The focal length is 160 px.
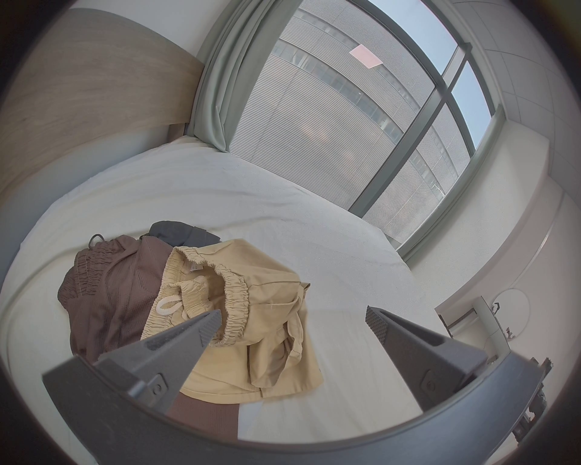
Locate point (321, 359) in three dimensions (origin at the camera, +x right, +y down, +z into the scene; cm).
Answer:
(6.7, 27.2, 27.7)

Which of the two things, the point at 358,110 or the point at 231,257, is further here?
the point at 358,110

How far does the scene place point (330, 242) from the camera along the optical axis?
28.02 inches

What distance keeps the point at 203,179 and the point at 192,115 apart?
24.93 inches

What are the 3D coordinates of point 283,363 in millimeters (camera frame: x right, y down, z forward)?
(-10, 220, 218)

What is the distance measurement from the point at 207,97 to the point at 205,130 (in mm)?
200

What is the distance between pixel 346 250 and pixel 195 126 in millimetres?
1140

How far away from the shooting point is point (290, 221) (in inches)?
25.93

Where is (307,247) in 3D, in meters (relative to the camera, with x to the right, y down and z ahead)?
(0.063, 0.054, 0.575)

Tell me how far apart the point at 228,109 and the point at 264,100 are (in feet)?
0.84

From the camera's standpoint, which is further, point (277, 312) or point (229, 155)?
point (229, 155)

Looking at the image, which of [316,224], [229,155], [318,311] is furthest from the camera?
[229,155]

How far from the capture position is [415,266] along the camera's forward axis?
5.536 feet

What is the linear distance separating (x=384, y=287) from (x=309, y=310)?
496 mm

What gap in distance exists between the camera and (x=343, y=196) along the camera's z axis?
144.9cm

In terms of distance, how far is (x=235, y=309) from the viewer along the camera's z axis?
0.540ft

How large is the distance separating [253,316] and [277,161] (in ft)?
3.88

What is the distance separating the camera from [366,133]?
43.09 inches

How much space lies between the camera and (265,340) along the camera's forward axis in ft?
0.71

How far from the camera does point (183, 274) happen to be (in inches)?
8.98

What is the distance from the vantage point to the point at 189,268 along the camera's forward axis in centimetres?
23.5

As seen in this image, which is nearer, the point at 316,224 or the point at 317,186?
the point at 316,224

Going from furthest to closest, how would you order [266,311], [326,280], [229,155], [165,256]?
[229,155]
[326,280]
[165,256]
[266,311]
